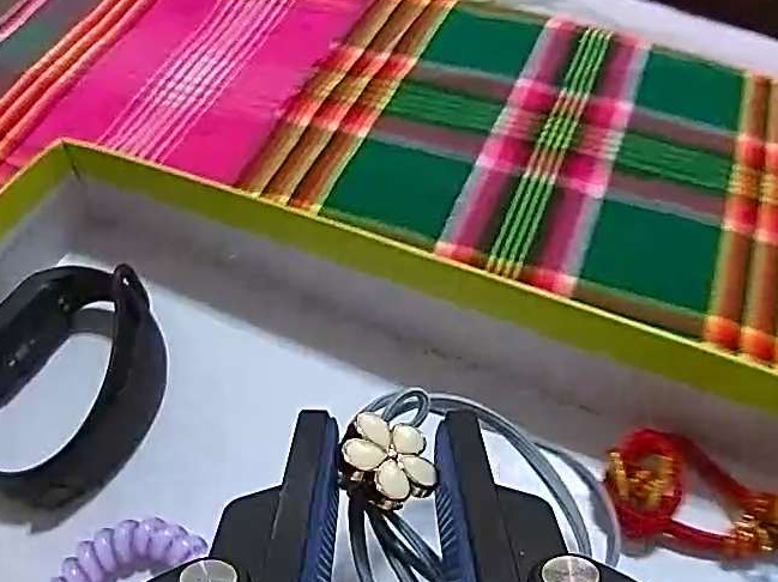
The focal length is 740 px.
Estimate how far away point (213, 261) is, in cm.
19.5
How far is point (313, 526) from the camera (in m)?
0.090
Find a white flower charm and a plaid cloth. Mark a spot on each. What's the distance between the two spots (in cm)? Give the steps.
White flower charm: pixel (387, 465), depth ≈ 11.8 cm
Plaid cloth: pixel (775, 222), depth ≈ 19.6 cm
Difference in the image plane ≈ 12.3 cm
Depth difference = 19.6 - 11.8 = 7.8 cm
Total distance = sqrt(difference in the image plane^2 + depth difference^2) = sqrt(12.3^2 + 7.8^2) = 14.6 cm
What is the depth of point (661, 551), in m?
0.142
